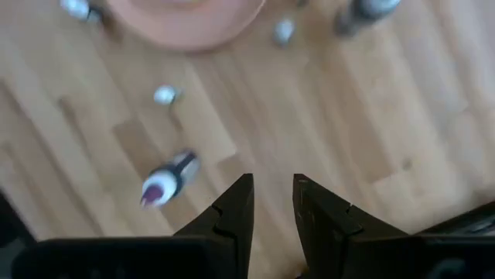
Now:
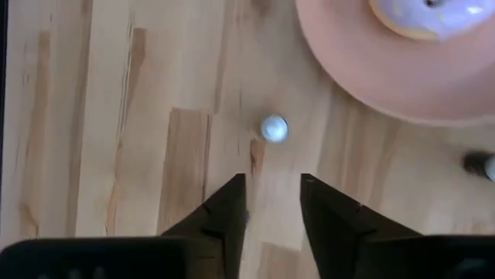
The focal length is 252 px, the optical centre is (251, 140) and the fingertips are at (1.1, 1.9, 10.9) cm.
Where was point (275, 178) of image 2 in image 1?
[196, 126]
